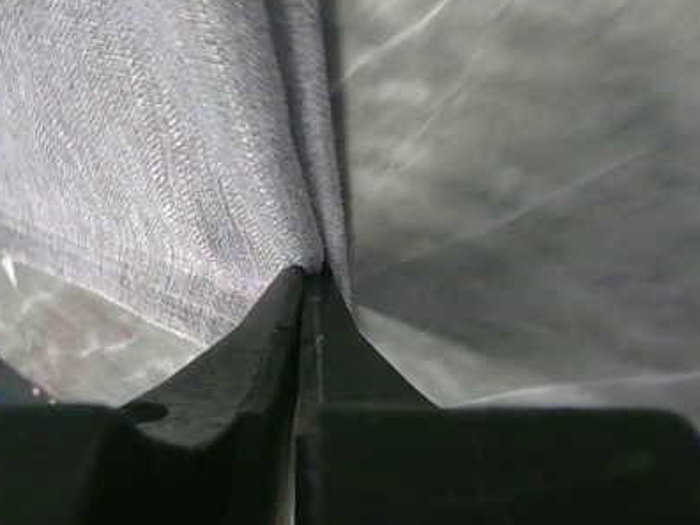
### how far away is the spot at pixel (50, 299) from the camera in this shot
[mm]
250 mm

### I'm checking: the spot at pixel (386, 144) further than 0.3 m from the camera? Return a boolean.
False

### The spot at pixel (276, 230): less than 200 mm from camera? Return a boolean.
True

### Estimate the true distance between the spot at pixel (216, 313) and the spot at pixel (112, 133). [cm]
5.2 cm

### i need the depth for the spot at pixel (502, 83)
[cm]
9.7 cm

